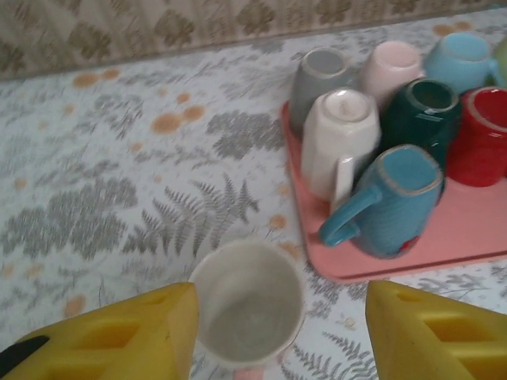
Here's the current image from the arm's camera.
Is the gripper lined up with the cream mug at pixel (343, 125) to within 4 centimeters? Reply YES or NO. NO
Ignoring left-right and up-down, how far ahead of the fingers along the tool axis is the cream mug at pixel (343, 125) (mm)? 227 millimeters ahead.
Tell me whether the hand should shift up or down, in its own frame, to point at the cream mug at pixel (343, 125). The gripper should go down.
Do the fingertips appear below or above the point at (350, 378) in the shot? In the shot, the fingertips are above the point at (350, 378).
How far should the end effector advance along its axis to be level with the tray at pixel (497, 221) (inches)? I'd say 9.5 inches.
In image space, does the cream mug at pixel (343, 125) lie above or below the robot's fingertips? The cream mug at pixel (343, 125) appears above the robot's fingertips in the picture.
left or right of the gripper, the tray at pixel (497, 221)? I'd say right.
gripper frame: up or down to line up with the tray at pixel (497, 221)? It's down in the gripper's frame.
